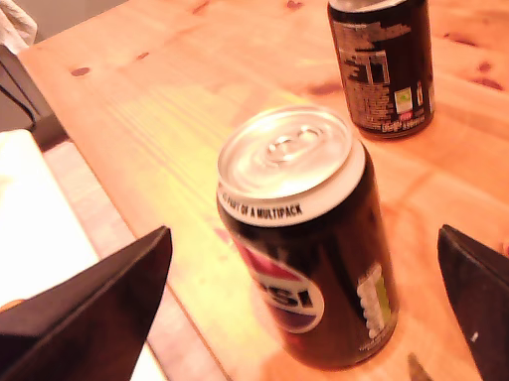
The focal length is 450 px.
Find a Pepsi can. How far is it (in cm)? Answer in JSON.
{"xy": [298, 202], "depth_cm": 15.2}
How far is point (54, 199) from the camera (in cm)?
36.8
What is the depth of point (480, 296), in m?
0.107
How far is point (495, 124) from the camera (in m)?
0.322
